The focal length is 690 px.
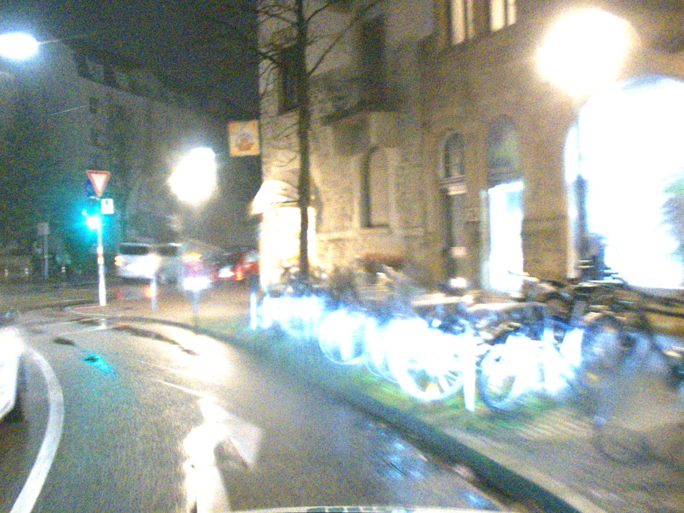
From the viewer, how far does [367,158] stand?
17926mm

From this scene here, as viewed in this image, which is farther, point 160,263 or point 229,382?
point 160,263

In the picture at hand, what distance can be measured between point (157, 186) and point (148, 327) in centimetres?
5901

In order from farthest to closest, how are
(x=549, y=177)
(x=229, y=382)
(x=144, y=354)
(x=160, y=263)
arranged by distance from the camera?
(x=160, y=263)
(x=549, y=177)
(x=144, y=354)
(x=229, y=382)

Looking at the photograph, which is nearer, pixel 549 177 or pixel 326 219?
pixel 549 177

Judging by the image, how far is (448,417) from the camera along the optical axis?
6354mm

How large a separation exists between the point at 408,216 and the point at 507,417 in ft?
34.7

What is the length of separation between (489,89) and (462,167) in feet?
5.87

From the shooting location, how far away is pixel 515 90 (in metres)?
13.3

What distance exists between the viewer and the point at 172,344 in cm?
1153

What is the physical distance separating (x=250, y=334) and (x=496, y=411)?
6433 mm

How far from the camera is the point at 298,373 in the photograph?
29.4 ft

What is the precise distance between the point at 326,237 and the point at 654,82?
1005cm

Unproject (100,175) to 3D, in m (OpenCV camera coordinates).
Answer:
(-7.21, -2.30, 20.45)

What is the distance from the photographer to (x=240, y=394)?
7.57m

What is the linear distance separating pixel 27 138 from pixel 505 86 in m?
41.8

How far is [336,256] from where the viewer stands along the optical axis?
18859mm

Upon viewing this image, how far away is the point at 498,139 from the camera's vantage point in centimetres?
1402

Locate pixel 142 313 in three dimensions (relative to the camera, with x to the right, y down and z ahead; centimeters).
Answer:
(-480, 132, 1654)

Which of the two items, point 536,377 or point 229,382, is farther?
point 229,382

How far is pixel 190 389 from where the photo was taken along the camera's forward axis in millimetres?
7786

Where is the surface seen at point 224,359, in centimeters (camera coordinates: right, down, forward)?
(-172, 143, 1003)

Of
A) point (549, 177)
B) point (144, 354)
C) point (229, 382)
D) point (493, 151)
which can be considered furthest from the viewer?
point (493, 151)
